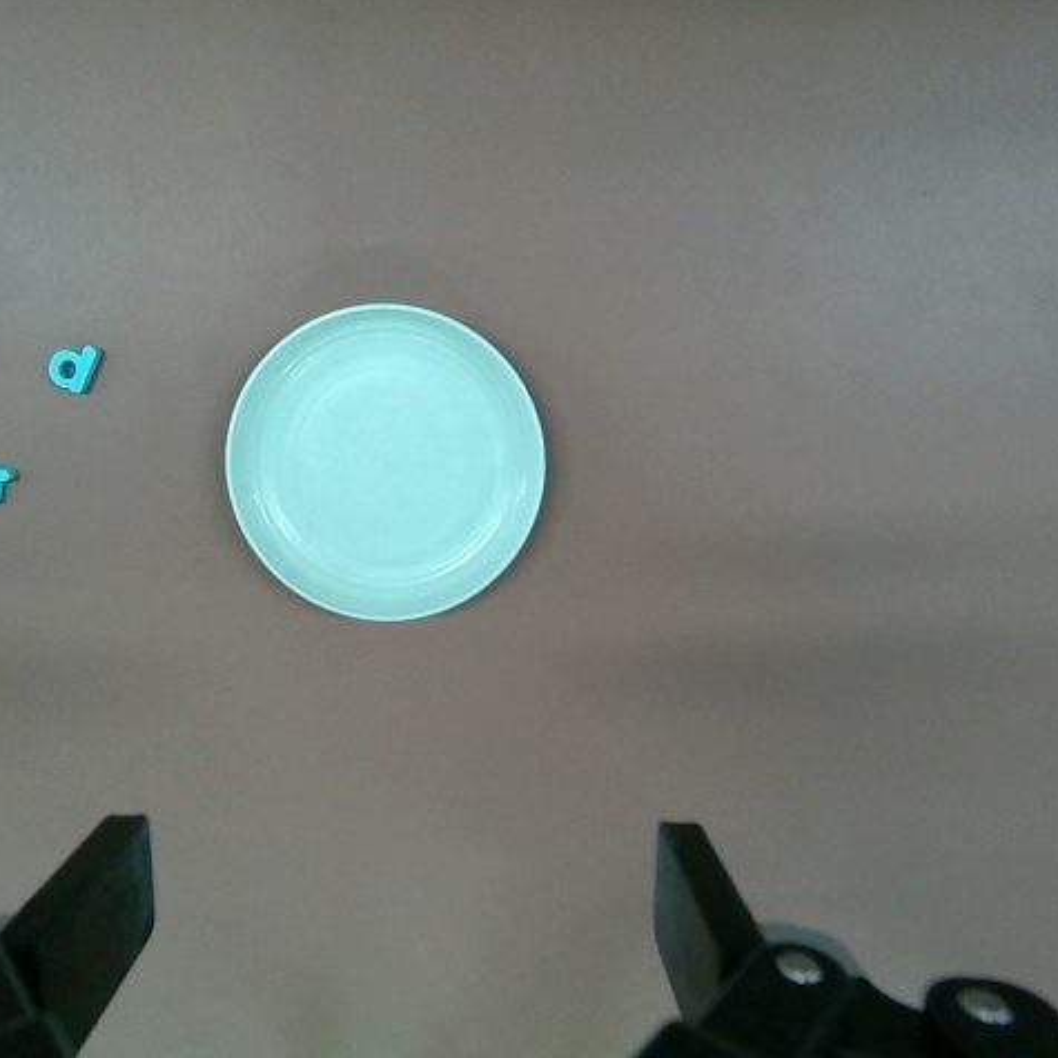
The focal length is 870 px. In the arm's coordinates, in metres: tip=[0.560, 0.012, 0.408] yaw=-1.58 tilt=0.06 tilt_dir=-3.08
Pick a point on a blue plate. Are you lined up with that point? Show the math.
Blue plate: pixel (386, 457)
Spot straight below the gripper: (443, 512)
Gap right in the image ~ -0.036 m
Gap up in the image ~ 0.036 m
Image right, in the arm's axes = (cos(yaw), sin(yaw)) = (cos(-1.58), sin(-1.58)) = (-0.009, -1.000)
Image up, in the arm's axes = (-sin(yaw), cos(yaw)) = (1.000, -0.009)
Move = gap right * image right + gap up * image up = -0.036 * (-0.009, -1.000) + 0.036 * (1.000, -0.009) = (0.036, 0.036) m
New position = tip + move = (0.560, 0.012) + (0.036, 0.036) = (0.596, 0.048) m
Distance to move = sqrt(0.036**2 + 0.036**2) = 0.051 m
Lined up (within 0.02 m)? 0.051 >= 0.02, so no
